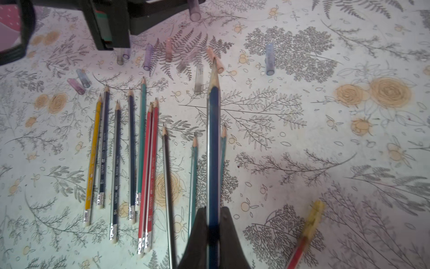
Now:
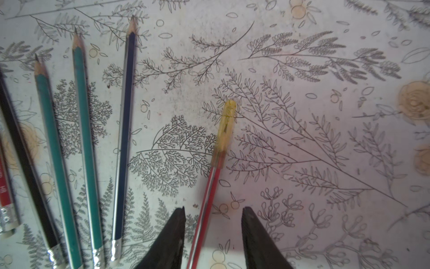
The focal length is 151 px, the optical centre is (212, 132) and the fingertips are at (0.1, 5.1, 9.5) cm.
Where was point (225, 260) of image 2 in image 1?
out of view
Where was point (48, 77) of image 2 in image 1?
[198, 147]
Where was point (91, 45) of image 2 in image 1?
[231, 135]
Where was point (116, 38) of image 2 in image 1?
[249, 136]
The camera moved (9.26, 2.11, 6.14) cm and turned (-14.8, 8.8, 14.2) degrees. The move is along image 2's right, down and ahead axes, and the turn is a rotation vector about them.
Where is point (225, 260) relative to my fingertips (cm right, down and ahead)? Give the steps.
Match in image 1: out of view, so can't triangulate
Depth ≈ 11.5 cm
Right of the camera ≈ 1.0 cm
Down from the camera ≈ 9.1 cm
From the fingertips = (right, down, depth) - fingertips = (1.0, 9.1, 11.5) - (0.1, 5.1, 9.5) = (0.9, 4.0, 2.0) cm
Between the fingers? no
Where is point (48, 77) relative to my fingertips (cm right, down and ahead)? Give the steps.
Match in image 1: (198, 147)
Lens distortion: small
Corrected for the turn = (198, 147) rotated by (14.8, -8.8, -14.2) degrees = (173, 114)
Parallax in x = 173 - 48 = 125 px
Pixels from centre = 173 - 212 = -39 px
Depth = (focal length * move right - pixels from centre * move ahead) / parallax = (151 * 9.26 - (-39) * 6.14) / 125 = (1398.26 - (-239.46)) / 125 = 1637.72 / 125 = 13.1 cm
Right of the camera ≈ -14.3 cm
Down from the camera ≈ -4.5 cm
From the fingertips = (right, down, depth) - fingertips = (-14.3, -4.5, 13.1) - (0.1, 5.1, 9.5) = (-14.4, -9.6, 3.6) cm
Between the fingers? no
